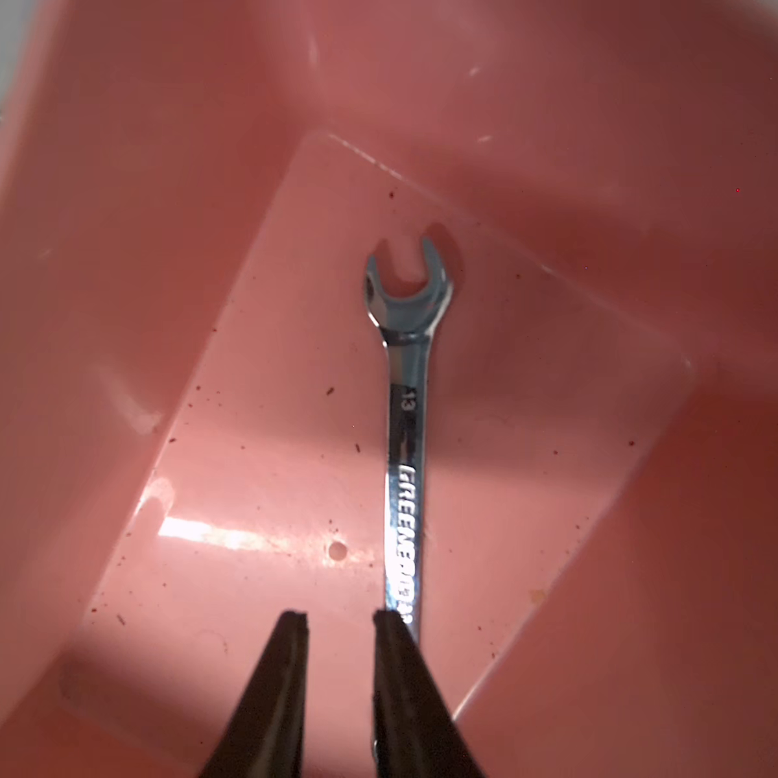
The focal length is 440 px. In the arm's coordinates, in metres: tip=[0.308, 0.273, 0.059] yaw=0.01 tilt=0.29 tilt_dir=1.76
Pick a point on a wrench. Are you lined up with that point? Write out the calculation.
Wrench: at (408, 317)
Spot straight below the gripper: (338, 518)
Gap right in the image ~ 0.021 m
Gap up in the image ~ 0.064 m
Image right, in the arm's axes = (cos(yaw), sin(yaw)) = (cos(0.01), sin(0.01)) = (1.000, 0.010)
Image up, in the arm's axes = (-sin(yaw), cos(yaw)) = (-0.010, 1.000)
Move = gap right * image right + gap up * image up = 0.021 * (1.000, 0.010) + 0.064 * (-0.010, 1.000) = (0.020, 0.064) m
Goal = tip + move = (0.308, 0.273) + (0.020, 0.064) = (0.328, 0.337) m
Distance to move = sqrt(0.020**2 + 0.064**2) = 0.067 m
Lined up (within 0.02 m)? 0.067 >= 0.02, so no
